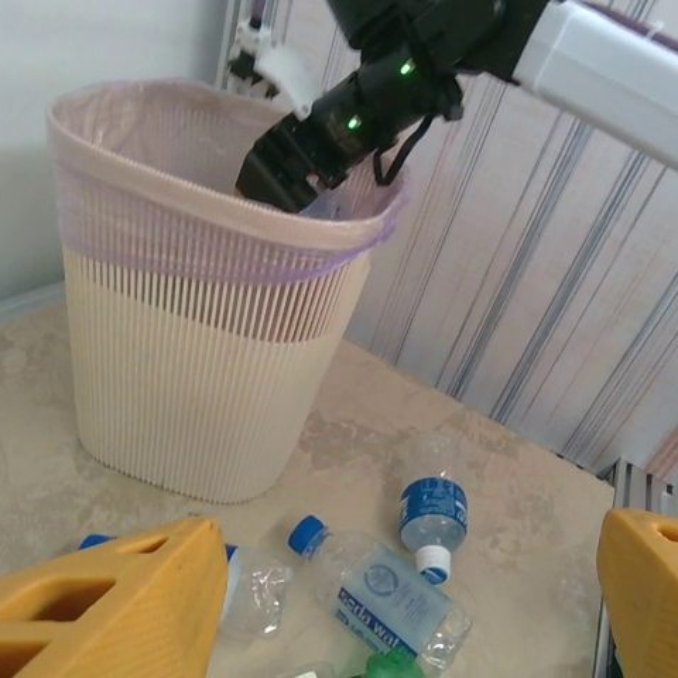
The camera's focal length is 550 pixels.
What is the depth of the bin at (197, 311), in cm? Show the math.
Physical span ≈ 21.7 cm
Edges: (60, 225), (333, 350)
Span in the image = √((333 - 60)² + (350 - 225)²) = 300 px
Depth = focal length · physical span / span in the image = 550 · 21.7 / 300 = 39.8 cm
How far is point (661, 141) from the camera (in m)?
0.335
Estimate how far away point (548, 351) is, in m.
0.766
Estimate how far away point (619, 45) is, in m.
0.322
